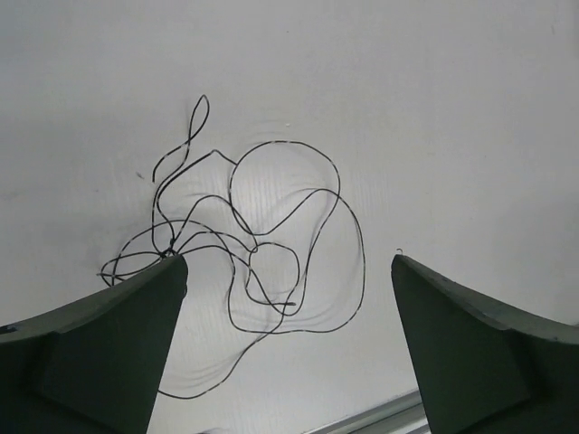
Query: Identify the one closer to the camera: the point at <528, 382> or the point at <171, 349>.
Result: The point at <528, 382>.
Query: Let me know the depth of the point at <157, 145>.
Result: About 11.4 inches.
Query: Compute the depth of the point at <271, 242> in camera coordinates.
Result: About 13.0 inches.
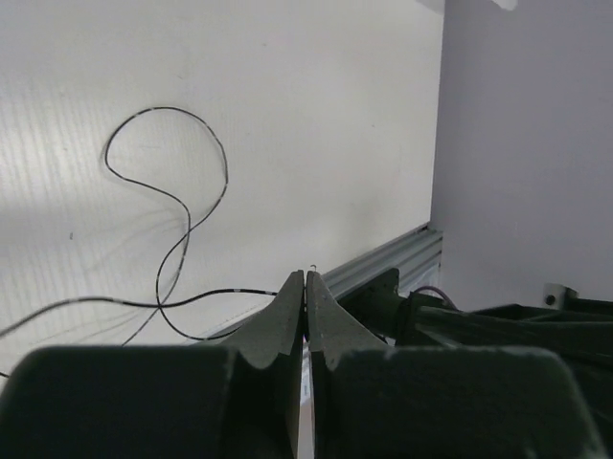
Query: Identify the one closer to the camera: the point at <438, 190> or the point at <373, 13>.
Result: The point at <373, 13>.
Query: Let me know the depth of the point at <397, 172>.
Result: About 23.6 inches.
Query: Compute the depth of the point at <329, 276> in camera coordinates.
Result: About 19.8 inches.
